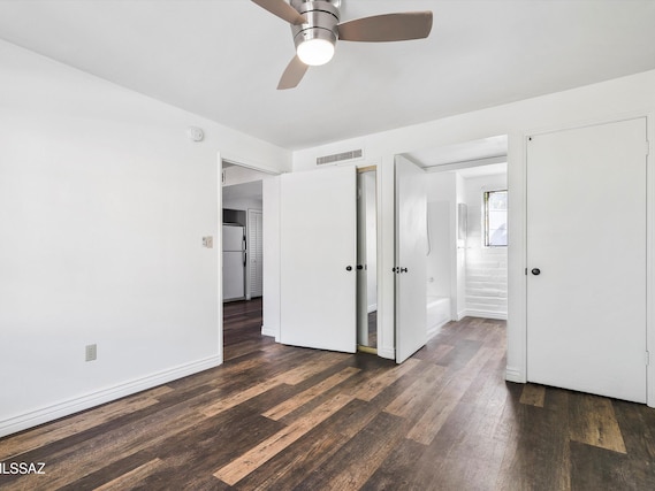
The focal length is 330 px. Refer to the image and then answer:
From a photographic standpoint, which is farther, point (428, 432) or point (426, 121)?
point (426, 121)

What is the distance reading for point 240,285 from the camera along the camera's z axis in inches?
287

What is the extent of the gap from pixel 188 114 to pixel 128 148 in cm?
69

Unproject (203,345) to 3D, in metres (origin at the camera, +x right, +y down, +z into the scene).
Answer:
(-1.20, 0.96, 3.14)

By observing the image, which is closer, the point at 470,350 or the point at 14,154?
the point at 14,154

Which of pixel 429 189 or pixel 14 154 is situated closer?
pixel 14 154

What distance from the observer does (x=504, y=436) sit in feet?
6.80

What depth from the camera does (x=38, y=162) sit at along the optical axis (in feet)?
6.97

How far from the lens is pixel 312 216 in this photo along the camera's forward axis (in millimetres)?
3855

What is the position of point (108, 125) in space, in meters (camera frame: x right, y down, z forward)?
(-1.69, -0.92, 2.48)

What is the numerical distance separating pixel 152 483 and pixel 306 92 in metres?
2.75

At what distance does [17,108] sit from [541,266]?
3.97 m

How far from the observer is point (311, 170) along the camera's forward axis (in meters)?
3.94

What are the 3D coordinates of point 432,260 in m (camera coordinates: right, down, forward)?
(1.69, 0.24, 5.46)

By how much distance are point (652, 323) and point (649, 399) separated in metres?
0.54

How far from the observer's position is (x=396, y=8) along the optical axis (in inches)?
69.1

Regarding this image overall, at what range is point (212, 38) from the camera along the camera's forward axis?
197 cm

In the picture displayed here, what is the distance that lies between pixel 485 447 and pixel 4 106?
3.57m

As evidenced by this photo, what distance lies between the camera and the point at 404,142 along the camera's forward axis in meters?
3.49

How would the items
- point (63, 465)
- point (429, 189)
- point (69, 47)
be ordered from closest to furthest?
point (63, 465) < point (69, 47) < point (429, 189)

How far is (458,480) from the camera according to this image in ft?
5.49

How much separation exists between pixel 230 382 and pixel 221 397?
291mm

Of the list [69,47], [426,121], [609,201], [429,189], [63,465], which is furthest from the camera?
[429,189]
